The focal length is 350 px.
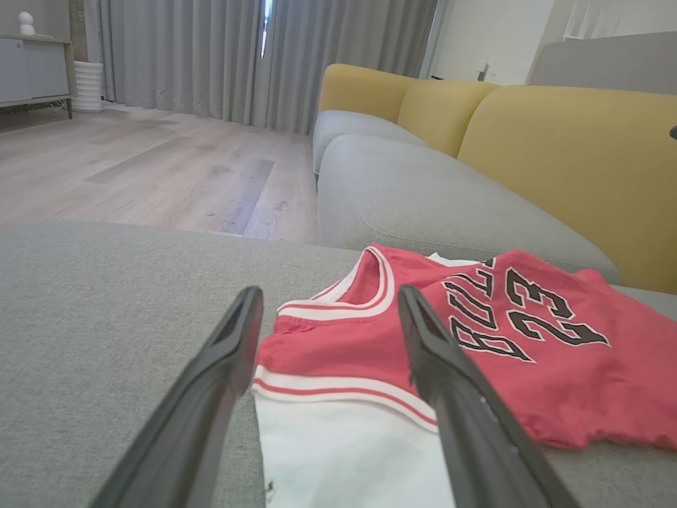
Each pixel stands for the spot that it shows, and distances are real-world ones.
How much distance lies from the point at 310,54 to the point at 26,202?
283.5cm

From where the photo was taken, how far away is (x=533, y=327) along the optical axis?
0.30 m

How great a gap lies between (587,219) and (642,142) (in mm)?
191

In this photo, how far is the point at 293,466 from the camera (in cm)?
15.8

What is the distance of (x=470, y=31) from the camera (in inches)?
95.51

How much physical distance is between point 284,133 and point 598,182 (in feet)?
9.59

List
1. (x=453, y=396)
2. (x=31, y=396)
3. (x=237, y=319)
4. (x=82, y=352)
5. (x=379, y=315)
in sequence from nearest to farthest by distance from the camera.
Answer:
(x=453, y=396)
(x=237, y=319)
(x=31, y=396)
(x=82, y=352)
(x=379, y=315)

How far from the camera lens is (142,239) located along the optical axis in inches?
13.79

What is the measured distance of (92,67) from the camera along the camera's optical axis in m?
2.52

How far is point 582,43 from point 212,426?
6.173 feet

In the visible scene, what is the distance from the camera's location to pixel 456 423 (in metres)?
0.07

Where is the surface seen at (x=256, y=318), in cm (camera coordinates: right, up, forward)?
(-2.3, -1.8, 9.6)

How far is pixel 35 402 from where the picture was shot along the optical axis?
0.17 metres

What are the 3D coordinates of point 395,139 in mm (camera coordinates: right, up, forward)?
(271, 540, 1659)

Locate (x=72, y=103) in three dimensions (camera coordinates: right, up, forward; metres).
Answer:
(-1.993, 1.133, 2.502)

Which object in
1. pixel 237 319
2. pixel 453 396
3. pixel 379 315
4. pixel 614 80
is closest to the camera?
pixel 453 396

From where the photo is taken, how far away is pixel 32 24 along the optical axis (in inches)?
87.75

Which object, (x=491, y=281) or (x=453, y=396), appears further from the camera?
(x=491, y=281)

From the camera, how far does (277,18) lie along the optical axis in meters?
3.13

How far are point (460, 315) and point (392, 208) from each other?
41.3 cm

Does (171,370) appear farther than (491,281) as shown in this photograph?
No

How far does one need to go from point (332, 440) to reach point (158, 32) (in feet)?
12.90

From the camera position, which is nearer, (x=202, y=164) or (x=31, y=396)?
(x=31, y=396)
